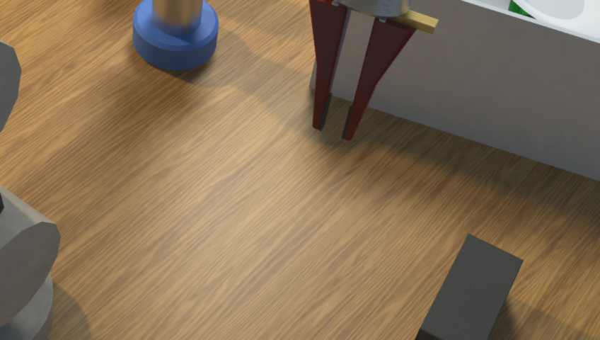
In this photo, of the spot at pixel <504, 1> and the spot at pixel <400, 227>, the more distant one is the spot at pixel <504, 1>.
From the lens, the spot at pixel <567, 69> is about 39.6 inches away.
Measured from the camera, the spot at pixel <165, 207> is 39.5 inches away.
